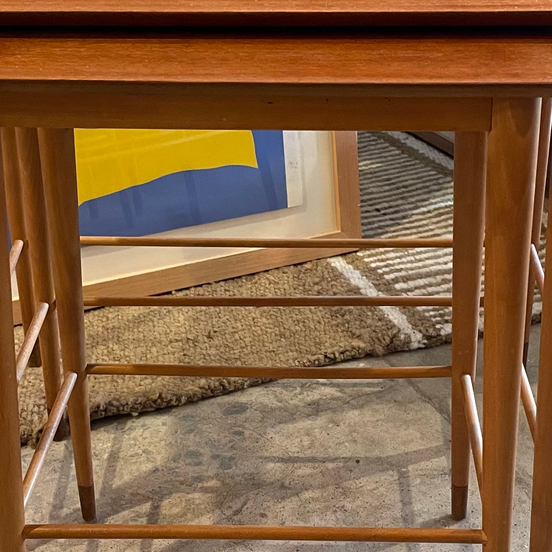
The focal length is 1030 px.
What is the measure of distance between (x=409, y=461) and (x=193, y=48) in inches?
29.1

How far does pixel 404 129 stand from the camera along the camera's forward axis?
73cm

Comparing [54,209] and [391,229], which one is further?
[391,229]

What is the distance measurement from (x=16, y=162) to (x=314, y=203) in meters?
0.74

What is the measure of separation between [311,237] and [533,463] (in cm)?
80

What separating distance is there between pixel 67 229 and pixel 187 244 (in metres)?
0.20

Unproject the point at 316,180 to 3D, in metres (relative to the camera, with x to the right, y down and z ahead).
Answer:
(0.07, -0.16, 1.75)

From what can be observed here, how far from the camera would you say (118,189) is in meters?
1.65

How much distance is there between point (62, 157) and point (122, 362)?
0.51 meters

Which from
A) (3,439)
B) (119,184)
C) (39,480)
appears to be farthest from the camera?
(119,184)

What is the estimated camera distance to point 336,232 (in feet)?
5.87

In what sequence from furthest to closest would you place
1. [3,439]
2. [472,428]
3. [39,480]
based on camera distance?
[39,480], [472,428], [3,439]

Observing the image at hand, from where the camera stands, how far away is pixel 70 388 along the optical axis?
1.12 m

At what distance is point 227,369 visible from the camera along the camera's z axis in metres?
1.16

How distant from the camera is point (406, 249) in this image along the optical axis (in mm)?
1835

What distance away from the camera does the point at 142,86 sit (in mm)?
683

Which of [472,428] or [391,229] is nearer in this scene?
[472,428]

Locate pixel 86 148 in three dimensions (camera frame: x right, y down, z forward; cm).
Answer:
(-29, -20, 161)

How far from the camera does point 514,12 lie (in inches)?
27.5

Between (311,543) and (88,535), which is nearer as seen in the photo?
(88,535)

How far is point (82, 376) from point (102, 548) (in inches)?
8.0

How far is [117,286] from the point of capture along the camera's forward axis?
1.67 metres

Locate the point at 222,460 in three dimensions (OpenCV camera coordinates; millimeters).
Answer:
(-68, 236, 1316)
